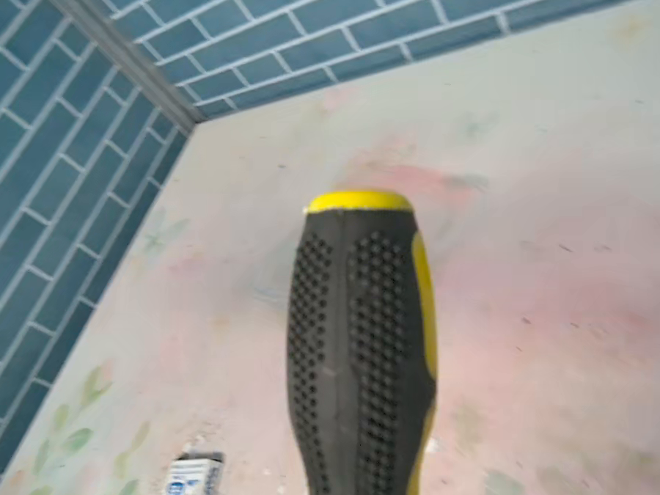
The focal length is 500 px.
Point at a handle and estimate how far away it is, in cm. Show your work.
Position in the image: (359, 295)
Opposite edges: (289, 396), (434, 392)
Size in pixels = sqrt((434 - 289)**2 + (396 - 392)**2) = 145 px
Actual size ~ 2.2 cm
Distance from the camera = focal length * actual size / size in pixels = 500 * 2.2 / 145 = 7.6 cm
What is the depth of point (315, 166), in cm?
58.6
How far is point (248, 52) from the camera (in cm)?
71.0
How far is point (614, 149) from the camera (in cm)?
38.1
